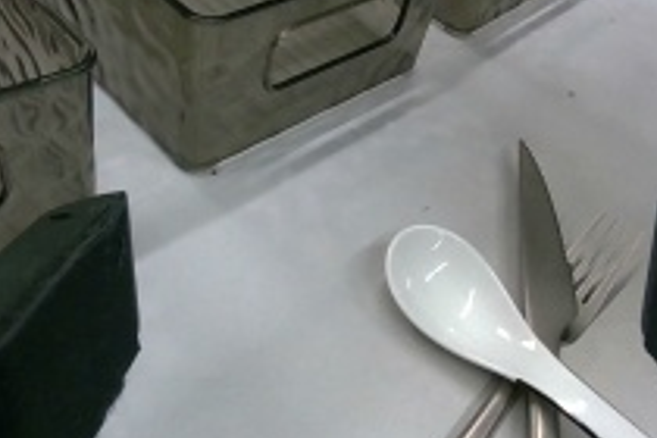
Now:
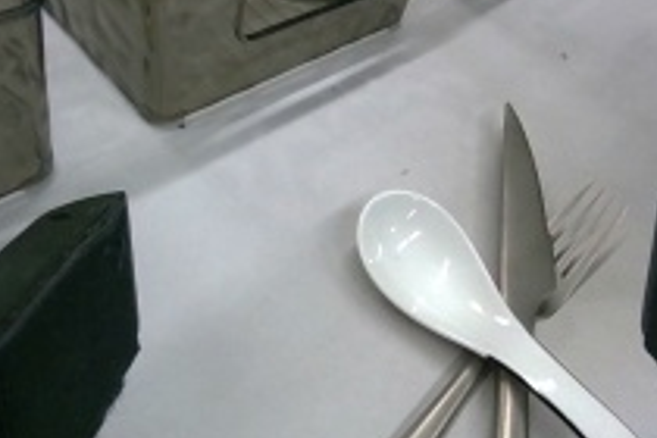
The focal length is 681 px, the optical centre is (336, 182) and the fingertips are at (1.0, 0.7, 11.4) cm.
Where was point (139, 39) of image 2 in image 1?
[175, 92]
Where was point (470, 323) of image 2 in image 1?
[498, 349]
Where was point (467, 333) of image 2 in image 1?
[496, 358]
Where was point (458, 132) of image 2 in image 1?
[475, 169]
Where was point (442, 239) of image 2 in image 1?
[467, 270]
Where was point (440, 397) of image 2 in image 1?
[474, 421]
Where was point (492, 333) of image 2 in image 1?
[520, 357]
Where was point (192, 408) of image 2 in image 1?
[235, 436]
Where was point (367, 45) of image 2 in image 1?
[383, 91]
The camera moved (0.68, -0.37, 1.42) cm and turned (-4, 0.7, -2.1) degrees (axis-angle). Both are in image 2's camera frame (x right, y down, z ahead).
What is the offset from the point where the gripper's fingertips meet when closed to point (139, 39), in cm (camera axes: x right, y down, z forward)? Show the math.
Same point in image 1: (175, 92)
Lens distortion: small
Corrected for the turn = (175, 92) rotated by (4, -0.7, 2.1) degrees = (169, 37)
Shift in x = 169 − 139 = 30 px
Pixels from centre = 169 − 336 = -167 px
Depth = (focal length × move right − pixels from centre × move ahead) / shift = (681 × 0.68 − (-167) × 1.42) / 30 = (463.08 − (-237.14)) / 30 = 700.22 / 30 = 23.3 cm
Right of the camera = (x − centre x) × depth / focal length = (139 − 336) × 23.3 / 681 = -6.7 cm
Down from the camera = (y − centre y) × depth / focal length = (39 − 182) × 23.3 / 681 = -4.9 cm
From the fingertips = (right, down, depth) − fingertips = (-6.7, -4.9, 23.3) − (1.0, 0.7, 11.4) = (-7.7, -5.6, 11.9) cm
Is that point where the fingertips would close? no
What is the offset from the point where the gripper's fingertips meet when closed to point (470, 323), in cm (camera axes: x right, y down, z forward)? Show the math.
Same point in image 1: (498, 349)
Lens distortion: small
Corrected for the turn = (498, 349) rotated by (4, -0.7, 2.1) degrees = (482, 305)
Shift in y = 305 − 323 = -18 px
Pixels from centre = 305 − 182 = 123 px
Depth = (focal length × move down − pixels from centre × move ahead) / shift = (681 × (-0.37) − 123 × 1.42) / (-18) = (-251.97 − 174.66) / (-18) = -426.63 / (-18) = 23.7 cm
Right of the camera = (x − centre x) × depth / focal length = (470 − 336) × 23.7 / 681 = 4.7 cm
Down from the camera = (y − centre y) × depth / focal length = (323 − 182) × 23.7 / 681 = 4.9 cm
From the fingertips = (right, down, depth) − fingertips = (4.7, 4.9, 23.7) − (1.0, 0.7, 11.4) = (3.7, 4.2, 12.3) cm
Is that point where the fingertips would close? no
